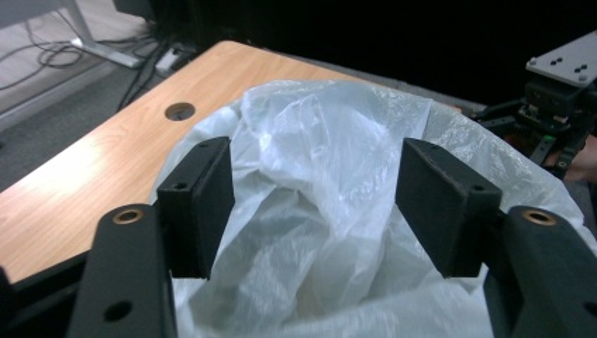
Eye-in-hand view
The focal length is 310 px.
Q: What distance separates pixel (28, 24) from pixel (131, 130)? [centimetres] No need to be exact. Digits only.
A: 225
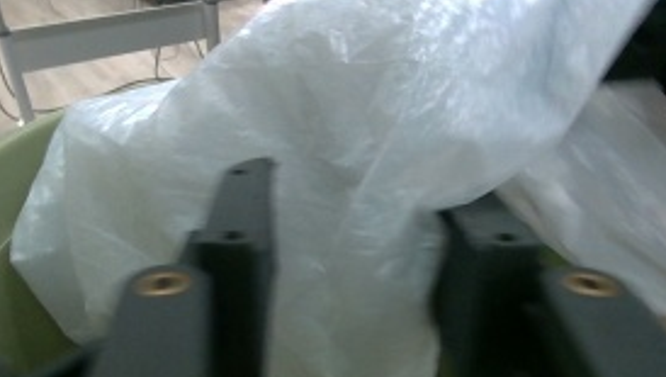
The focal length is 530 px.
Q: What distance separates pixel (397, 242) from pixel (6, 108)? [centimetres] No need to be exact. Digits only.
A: 239
